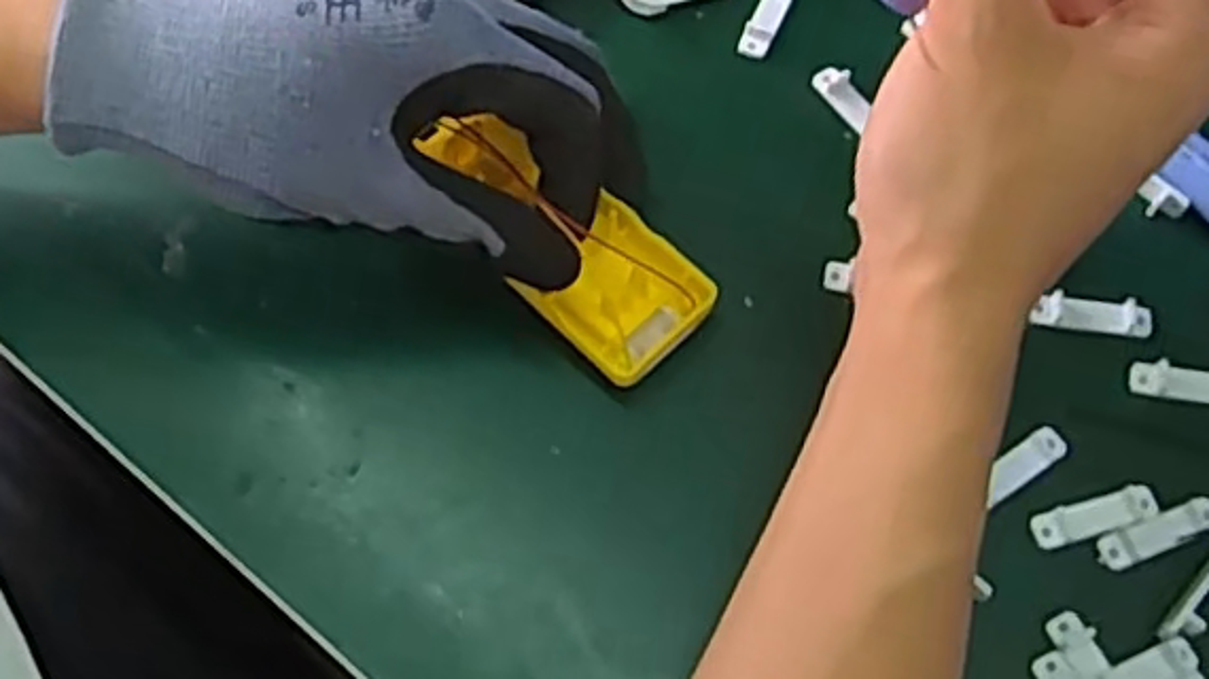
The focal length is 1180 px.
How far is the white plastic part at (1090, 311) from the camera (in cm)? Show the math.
Edge pixels: (1034, 307), (1153, 321)
Real size ≈ 3.6 cm
Size in pixels = √((1153 - 1034)² + (321 - 307)²) = 120 px
Distance = focal length × real size / size in pixels = 1180 × 3.6 / 120 = 35.4 cm
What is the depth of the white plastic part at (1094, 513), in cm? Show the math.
Edge pixels: (1033, 535), (1155, 498)
Real size ≈ 3.6 cm
Size in pixels = √((1155 - 1033)² + (535 - 498)²) = 127 px
Distance = focal length × real size / size in pixels = 1180 × 3.6 / 127 = 33.4 cm
